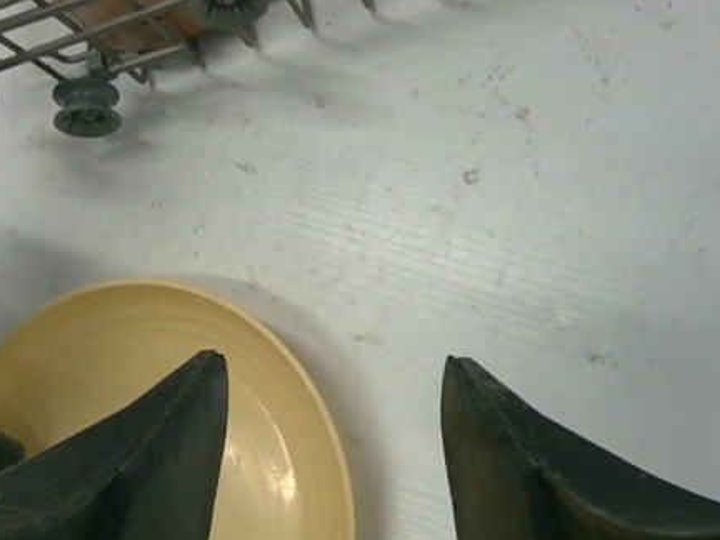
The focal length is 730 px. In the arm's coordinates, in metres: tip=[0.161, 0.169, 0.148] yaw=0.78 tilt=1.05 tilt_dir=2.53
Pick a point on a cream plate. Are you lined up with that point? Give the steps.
Cream plate: pixel (104, 344)
Going straight down, the gripper lands at: (449, 375)
Gap right in the image ≈ -0.156 m
Gap up in the image ≈ 0.015 m
Image right, in the arm's axes = (cos(yaw), sin(yaw)) = (cos(0.78), sin(0.78)) = (0.711, 0.703)
Image up, in the arm's axes = (-sin(yaw), cos(yaw)) = (-0.703, 0.711)
Move = gap right × image right + gap up × image up = -0.156 × (0.711, 0.703) + 0.015 × (-0.703, 0.711) = (-0.121, -0.099) m
Goal = tip + move = (0.161, 0.169) + (-0.121, -0.099) = (0.040, 0.070) m
Distance to move = √((-0.121)² + (-0.099)²) = 0.156 m
Lined up (within 0.02 m)? 0.156 ≥ 0.02, so no
